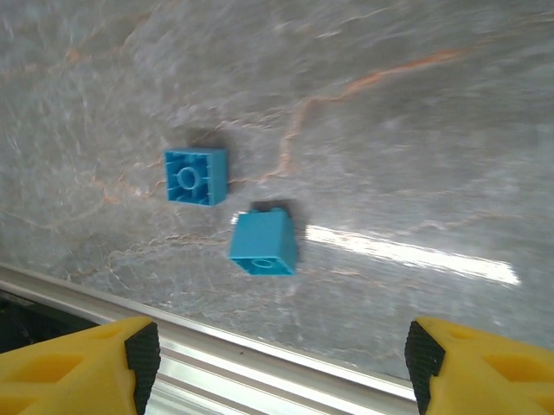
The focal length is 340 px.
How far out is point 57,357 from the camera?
0.229ft

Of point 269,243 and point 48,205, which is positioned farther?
point 48,205

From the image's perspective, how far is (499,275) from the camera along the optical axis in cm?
17.9

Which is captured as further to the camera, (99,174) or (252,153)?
(99,174)

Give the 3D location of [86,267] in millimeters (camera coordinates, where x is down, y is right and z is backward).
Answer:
(54, -165, -286)

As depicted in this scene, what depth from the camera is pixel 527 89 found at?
153 mm

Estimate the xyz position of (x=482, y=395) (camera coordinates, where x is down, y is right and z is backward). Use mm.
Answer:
(34, 36, -60)

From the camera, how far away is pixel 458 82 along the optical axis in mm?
161

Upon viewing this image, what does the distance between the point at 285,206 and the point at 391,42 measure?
10.5 cm

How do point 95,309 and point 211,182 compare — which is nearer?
point 211,182

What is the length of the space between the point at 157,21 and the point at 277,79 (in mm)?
85

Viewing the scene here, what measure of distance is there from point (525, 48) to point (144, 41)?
20.5cm

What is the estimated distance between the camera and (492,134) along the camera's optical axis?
16.2cm

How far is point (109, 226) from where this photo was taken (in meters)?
0.263

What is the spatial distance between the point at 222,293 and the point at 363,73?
172 mm

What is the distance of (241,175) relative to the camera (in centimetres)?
21.3

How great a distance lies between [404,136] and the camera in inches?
6.89

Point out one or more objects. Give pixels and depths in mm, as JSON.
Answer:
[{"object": "bench", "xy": [415, 130], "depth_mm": 173}, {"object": "teal legos", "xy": [196, 175], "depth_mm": 197}, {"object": "rail", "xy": [260, 358], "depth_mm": 252}]
